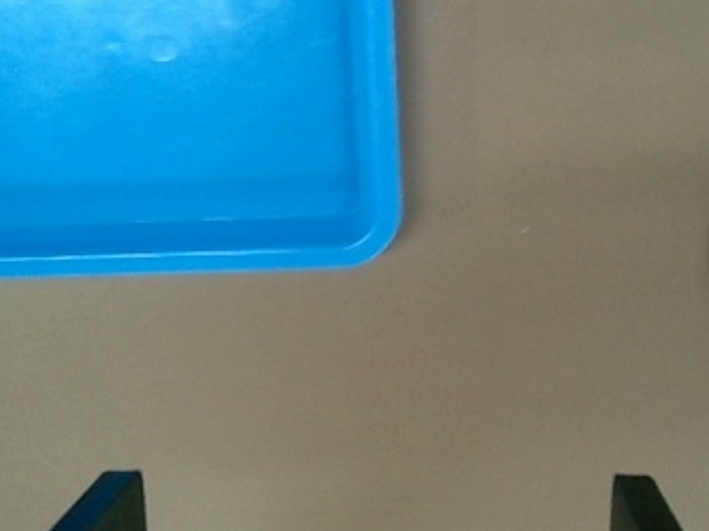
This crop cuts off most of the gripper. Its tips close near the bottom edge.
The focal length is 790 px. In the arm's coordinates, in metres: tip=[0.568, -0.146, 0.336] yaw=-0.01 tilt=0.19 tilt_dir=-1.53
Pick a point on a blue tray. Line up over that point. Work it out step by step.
Blue tray: pixel (97, 17)
Spot straight below the gripper: (403, 177)
Gap right in the picture ≈ -0.177 m
Gap up in the picture ≈ 0.097 m
Picture right, in the arm's axes = (cos(yaw), sin(yaw)) = (cos(-0.01), sin(-0.01)) = (1.000, -0.010)
Picture up, in the arm's axes = (-sin(yaw), cos(yaw)) = (0.010, 1.000)
Move = gap right × picture right + gap up × picture up = -0.177 × (1.000, -0.010) + 0.097 × (0.010, 1.000) = (-0.176, 0.099) m
Goal = tip + move = (0.568, -0.146) + (-0.176, 0.099) = (0.392, -0.047) m
Length of the move = √((-0.176)² + 0.099²) = 0.202 m
Lined up before the move (within 0.02 m)? 0.202 ≥ 0.02, so no
